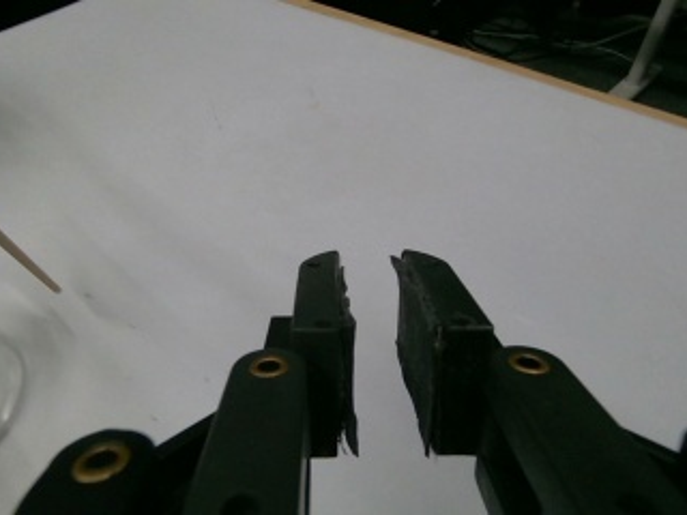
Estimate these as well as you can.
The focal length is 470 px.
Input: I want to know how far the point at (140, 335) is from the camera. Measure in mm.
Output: approximately 227 mm
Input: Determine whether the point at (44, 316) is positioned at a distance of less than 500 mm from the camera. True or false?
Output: true
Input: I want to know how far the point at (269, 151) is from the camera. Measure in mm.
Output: approximately 315 mm
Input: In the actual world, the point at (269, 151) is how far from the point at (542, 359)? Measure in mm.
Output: approximately 271 mm
